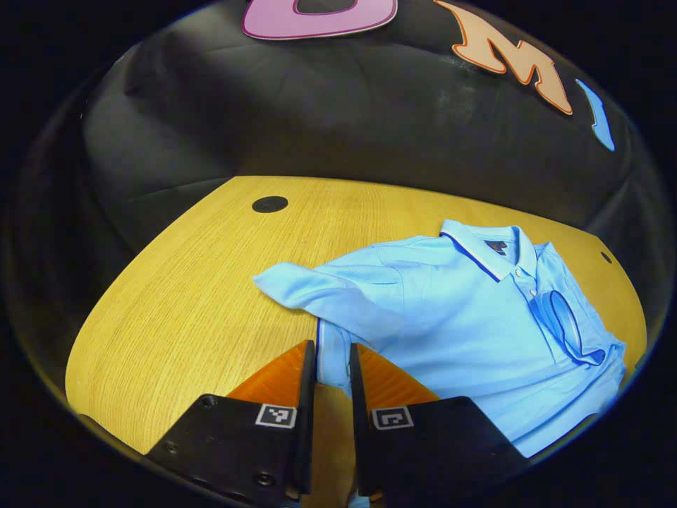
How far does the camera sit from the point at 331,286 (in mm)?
165

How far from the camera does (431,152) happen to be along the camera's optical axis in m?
0.338

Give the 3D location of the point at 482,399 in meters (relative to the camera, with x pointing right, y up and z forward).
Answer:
(0.097, -0.109, 0.096)

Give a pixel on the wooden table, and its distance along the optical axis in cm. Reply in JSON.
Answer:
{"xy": [188, 296], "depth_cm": 16.0}

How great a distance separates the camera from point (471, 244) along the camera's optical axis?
242 mm

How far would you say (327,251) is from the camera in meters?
0.229

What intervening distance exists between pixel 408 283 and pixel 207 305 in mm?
170

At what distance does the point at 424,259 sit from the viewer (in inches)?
8.63

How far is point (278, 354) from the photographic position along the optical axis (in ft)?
0.430

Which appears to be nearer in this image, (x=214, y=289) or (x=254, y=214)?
(x=214, y=289)

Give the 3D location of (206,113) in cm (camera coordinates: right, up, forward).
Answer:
(-25.8, 31.5, 30.3)

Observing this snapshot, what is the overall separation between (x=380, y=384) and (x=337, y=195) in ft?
1.013

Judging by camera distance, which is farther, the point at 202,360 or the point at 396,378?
the point at 202,360

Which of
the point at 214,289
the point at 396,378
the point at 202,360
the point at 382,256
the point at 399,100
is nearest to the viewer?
the point at 396,378

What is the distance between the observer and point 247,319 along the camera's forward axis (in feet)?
0.494

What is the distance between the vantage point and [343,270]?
19.0cm

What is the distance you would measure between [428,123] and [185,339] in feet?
1.485

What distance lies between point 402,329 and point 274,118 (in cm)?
40.9

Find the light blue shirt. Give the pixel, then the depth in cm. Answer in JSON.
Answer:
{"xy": [463, 317], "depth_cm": 16.2}
